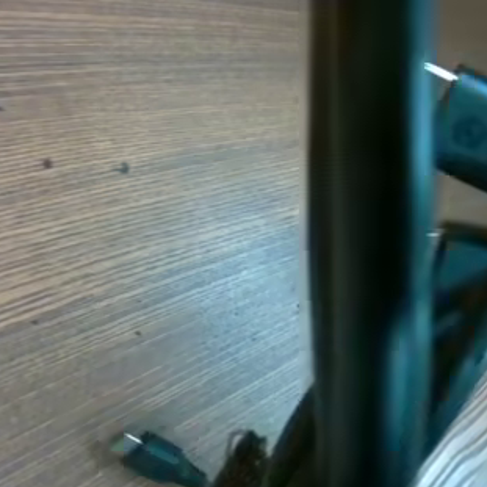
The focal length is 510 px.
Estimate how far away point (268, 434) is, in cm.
30.6
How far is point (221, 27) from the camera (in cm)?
32.5
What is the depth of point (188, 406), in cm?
27.4
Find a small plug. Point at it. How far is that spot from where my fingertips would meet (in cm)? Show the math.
Where the fingertips would meet: at (294, 463), depth ≈ 9.5 cm
Small plug: at (154, 459), depth ≈ 25.4 cm
Forward = object depth − fingertip depth = 25.4 − 9.5 = 15.9 cm
Right of the fingertips ≈ -7.2 cm
Down from the fingertips ≈ 5.5 cm
Distance = √(forward² + right² + down²) = √(15.9² + (-7.2)² + 5.5²) = 18.3 cm
